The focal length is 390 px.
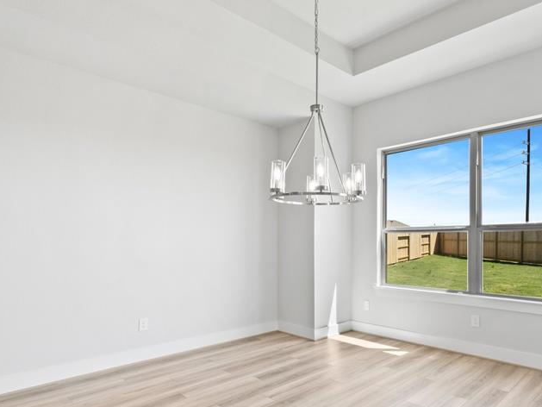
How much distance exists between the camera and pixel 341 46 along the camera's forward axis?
3947 mm

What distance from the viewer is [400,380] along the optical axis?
2.96 meters

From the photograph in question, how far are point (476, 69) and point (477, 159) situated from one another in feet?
2.88

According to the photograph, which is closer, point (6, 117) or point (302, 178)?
point (6, 117)

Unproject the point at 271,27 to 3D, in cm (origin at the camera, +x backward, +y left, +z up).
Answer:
(-335, -3, 143)

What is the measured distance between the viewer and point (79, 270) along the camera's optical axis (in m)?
3.63

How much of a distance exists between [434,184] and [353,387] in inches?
95.1

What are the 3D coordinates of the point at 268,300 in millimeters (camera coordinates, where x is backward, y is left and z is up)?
(-4880, 9, -1244)

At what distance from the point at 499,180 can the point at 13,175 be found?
13.9 feet

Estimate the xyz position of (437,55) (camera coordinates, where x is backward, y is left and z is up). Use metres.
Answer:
(-3.49, -1.54, 1.35)

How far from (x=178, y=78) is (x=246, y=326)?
9.19 ft

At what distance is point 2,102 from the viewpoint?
341cm

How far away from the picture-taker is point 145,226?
159 inches

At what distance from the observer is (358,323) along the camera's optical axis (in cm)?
465

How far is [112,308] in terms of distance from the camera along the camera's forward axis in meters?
3.76

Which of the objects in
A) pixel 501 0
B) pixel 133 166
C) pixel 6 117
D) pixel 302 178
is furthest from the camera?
pixel 302 178

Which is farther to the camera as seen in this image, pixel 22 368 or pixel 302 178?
pixel 302 178

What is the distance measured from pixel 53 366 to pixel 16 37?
2.55m

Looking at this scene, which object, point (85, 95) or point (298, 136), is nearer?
point (85, 95)

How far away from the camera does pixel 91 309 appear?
3.66m

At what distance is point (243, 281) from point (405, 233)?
79.6 inches

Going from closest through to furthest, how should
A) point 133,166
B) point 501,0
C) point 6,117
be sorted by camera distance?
point 501,0, point 6,117, point 133,166

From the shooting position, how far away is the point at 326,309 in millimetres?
4517
